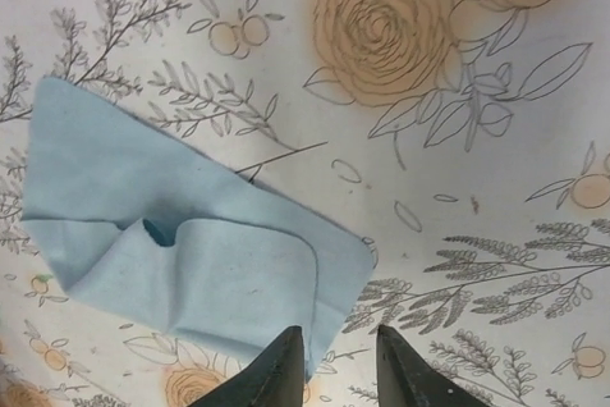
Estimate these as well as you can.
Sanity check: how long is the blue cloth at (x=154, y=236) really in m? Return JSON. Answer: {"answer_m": 0.13}
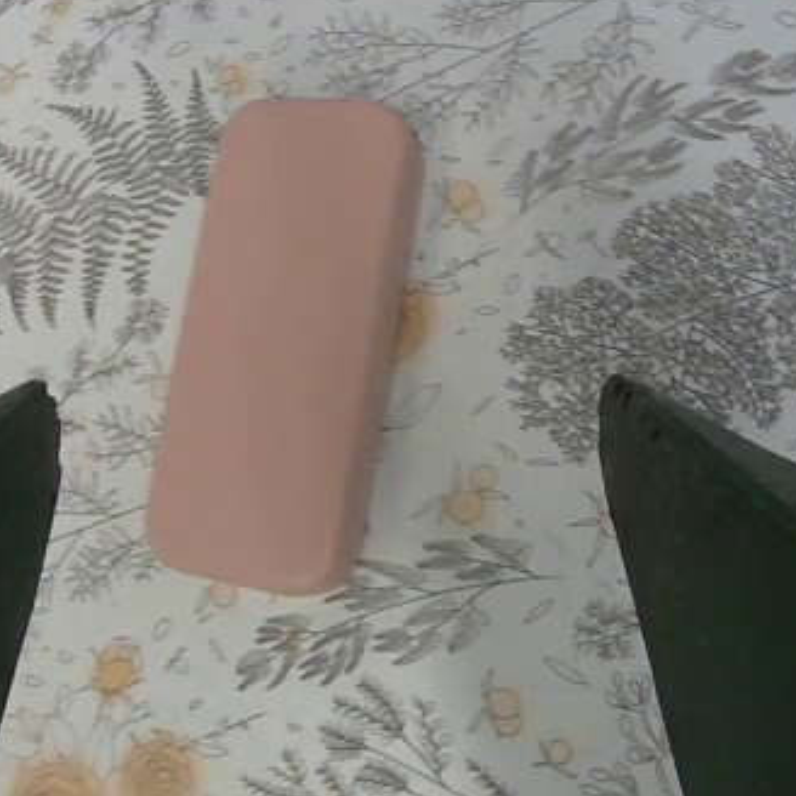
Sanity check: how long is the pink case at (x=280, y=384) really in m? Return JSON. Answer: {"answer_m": 0.16}
